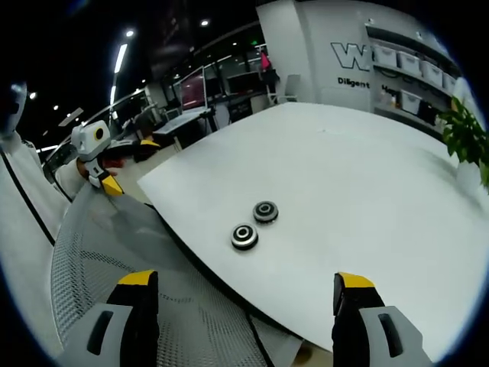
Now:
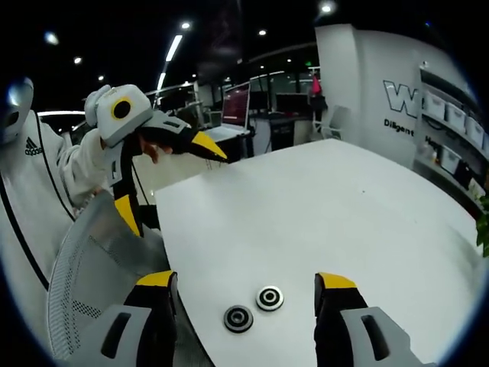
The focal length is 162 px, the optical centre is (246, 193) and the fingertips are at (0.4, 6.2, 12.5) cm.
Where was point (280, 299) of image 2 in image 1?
[274, 210]
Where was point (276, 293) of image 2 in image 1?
[270, 206]
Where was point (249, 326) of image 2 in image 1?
[254, 239]
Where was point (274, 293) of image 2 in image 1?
[268, 205]
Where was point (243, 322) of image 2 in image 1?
[248, 236]
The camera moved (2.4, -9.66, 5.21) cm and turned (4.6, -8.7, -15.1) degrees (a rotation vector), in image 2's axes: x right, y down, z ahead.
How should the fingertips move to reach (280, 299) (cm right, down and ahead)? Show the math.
Match in image 1: (274, 210)
Lens distortion: too large to triangulate
Estimated depth ≈ 20.1 cm
Right of the camera ≈ 5.0 cm
Down from the camera ≈ 15.8 cm
Offset = (right, down, depth) − fingertips = (5.0, 15.8, 20.1) − (0.4, 6.2, 12.5) = (4.6, 9.6, 7.6) cm
If I closed now, would that point be between the fingertips? no
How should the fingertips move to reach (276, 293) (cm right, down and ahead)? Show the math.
Match in image 1: (270, 206)
Lens distortion: too large to triangulate
Estimated depth ≈ 20.9 cm
Right of the camera ≈ 4.5 cm
Down from the camera ≈ 15.2 cm
Offset = (right, down, depth) − fingertips = (4.5, 15.2, 20.9) − (0.4, 6.2, 12.5) = (4.1, 9.0, 8.4) cm
If I closed now, would that point be between the fingertips? no
